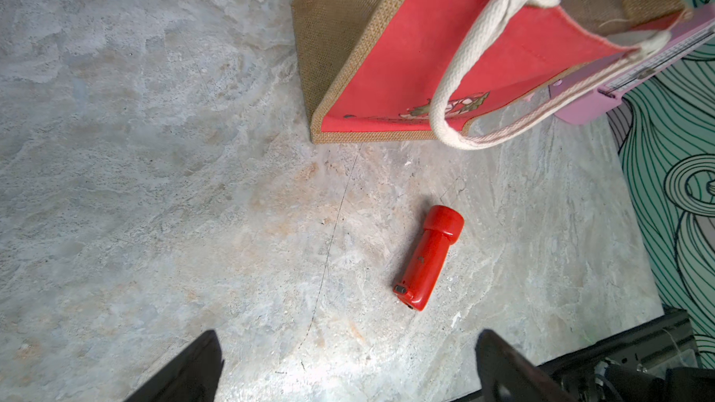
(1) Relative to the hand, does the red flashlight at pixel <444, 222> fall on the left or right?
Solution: Right.
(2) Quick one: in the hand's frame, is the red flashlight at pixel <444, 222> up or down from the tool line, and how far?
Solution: Down 9.1 centimetres.
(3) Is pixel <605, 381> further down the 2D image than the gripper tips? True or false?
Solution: True.
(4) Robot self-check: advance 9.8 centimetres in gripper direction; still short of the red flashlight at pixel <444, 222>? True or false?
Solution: True.
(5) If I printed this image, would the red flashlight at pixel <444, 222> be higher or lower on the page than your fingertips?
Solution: Higher.
